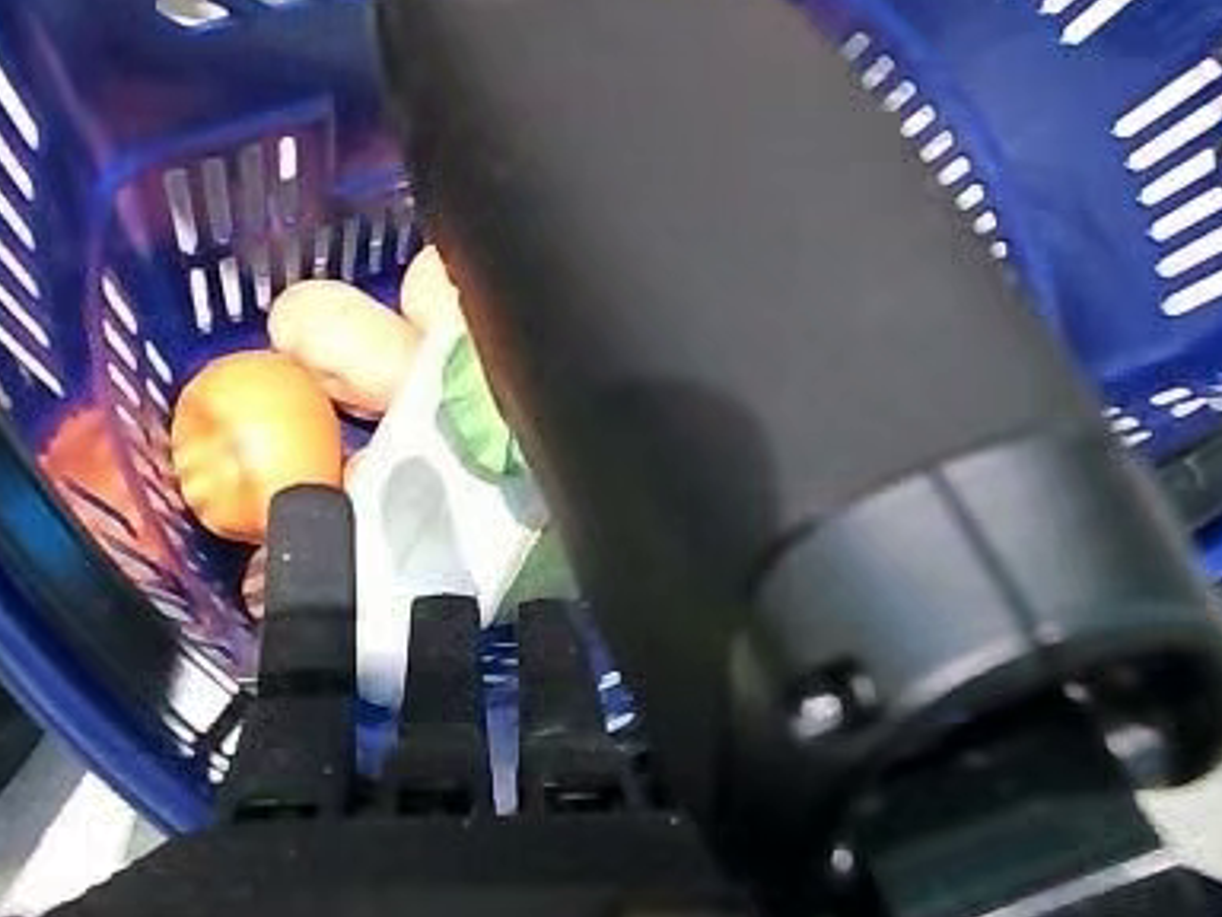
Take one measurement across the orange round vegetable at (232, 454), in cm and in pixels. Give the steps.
True size ≈ 7.0 cm
Opposite edges: (182, 491), (318, 392)
Size in pixels = √((318 - 182)² + (491 - 392)²) = 168 px
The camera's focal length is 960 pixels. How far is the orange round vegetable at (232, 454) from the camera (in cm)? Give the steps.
Depth = focal length × true size / size in pixels = 960 × 7.0 / 168 = 40.0 cm
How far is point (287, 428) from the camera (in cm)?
40.4
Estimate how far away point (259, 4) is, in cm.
32.1
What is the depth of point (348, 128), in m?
0.387
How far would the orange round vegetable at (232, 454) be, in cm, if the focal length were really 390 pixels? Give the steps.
Depth = focal length × true size / size in pixels = 390 × 7.0 / 168 = 16.2 cm
